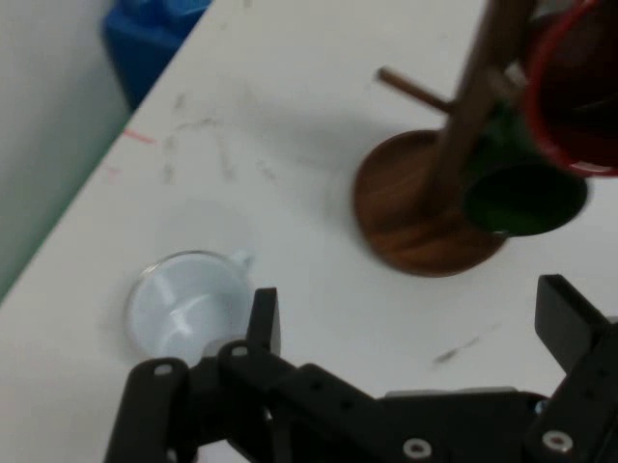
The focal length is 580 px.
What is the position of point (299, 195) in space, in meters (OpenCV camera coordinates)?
(-0.009, -0.032, 0.528)

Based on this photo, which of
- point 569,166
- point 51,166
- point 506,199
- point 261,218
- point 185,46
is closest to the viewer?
point 569,166

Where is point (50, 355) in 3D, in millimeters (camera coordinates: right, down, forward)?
(-201, 97, 457)

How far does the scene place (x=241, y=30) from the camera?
2.010ft

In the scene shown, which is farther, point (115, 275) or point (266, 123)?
point (266, 123)

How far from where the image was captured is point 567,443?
9.3 centimetres

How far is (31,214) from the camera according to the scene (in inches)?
27.28

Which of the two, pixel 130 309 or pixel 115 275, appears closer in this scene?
pixel 130 309

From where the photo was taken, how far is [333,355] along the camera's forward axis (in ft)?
1.529

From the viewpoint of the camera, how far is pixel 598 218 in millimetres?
527

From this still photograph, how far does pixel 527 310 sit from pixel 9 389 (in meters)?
0.413

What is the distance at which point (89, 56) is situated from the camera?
0.702m

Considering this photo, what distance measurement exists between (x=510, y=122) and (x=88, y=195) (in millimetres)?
357

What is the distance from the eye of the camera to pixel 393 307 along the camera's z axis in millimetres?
485

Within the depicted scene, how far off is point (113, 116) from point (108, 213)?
0.330 metres

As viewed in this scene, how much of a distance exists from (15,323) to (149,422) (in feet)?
1.355

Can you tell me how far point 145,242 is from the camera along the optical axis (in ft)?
1.649

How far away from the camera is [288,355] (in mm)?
464

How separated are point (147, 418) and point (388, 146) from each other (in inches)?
17.79

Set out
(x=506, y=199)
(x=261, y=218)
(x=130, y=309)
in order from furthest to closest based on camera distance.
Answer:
(x=261, y=218), (x=506, y=199), (x=130, y=309)

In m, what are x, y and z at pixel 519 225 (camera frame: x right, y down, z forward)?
(0.163, -0.004, 0.458)

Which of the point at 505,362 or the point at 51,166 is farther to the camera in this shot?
the point at 51,166

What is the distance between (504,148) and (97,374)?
34.5cm
